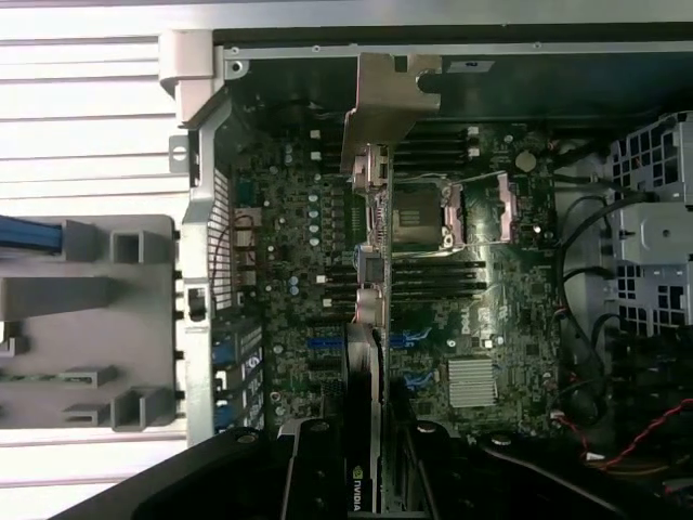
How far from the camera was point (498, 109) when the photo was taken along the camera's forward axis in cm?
38.5

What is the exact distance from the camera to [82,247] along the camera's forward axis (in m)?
0.400

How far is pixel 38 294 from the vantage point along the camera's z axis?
0.311 meters

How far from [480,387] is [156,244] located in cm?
33.5

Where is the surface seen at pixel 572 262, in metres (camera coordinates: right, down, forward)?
(0.225, -0.002, 0.421)

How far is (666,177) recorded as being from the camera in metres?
0.351

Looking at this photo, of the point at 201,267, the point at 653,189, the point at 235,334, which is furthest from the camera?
the point at 653,189

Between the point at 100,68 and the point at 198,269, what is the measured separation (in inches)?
12.21

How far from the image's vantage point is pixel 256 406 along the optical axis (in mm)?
365

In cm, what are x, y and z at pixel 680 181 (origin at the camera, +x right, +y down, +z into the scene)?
(26.8, -6.7, 33.7)

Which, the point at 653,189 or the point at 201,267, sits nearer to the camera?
the point at 201,267

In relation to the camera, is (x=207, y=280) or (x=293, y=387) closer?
(x=207, y=280)

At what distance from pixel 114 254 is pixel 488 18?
0.423 metres

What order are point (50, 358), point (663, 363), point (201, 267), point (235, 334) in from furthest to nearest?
point (50, 358)
point (663, 363)
point (235, 334)
point (201, 267)

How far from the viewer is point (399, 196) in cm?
40.7

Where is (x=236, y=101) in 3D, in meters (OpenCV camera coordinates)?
(-0.075, -0.112, 0.291)

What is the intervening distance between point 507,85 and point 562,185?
5.75 inches

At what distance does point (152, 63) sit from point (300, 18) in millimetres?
157

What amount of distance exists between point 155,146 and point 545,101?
0.370 meters

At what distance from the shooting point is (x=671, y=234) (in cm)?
33.0

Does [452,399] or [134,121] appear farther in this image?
[134,121]

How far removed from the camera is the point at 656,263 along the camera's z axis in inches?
13.06

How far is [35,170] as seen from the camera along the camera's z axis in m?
0.425
